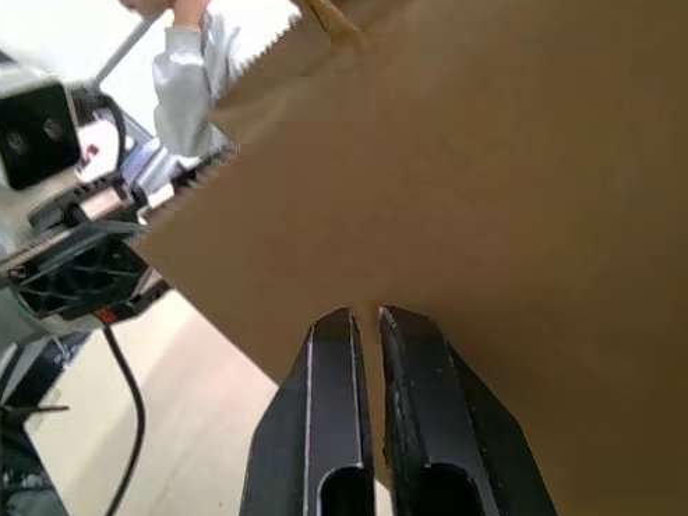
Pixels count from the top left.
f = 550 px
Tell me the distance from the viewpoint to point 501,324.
9.6 cm
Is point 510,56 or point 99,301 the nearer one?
Point 510,56
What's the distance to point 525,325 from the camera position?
9.5 cm
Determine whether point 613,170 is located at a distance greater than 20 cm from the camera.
No
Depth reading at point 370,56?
9.6 cm
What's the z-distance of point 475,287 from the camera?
9.4 cm
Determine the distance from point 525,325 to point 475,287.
1.1 cm
